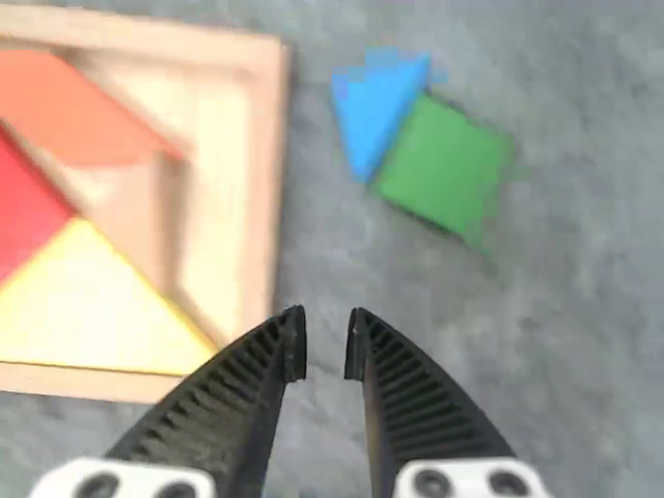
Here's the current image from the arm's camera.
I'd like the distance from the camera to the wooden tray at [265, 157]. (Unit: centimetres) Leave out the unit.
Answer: 15
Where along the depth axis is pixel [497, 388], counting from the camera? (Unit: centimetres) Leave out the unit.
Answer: 18
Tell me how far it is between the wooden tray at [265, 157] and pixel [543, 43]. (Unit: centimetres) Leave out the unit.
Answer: 11
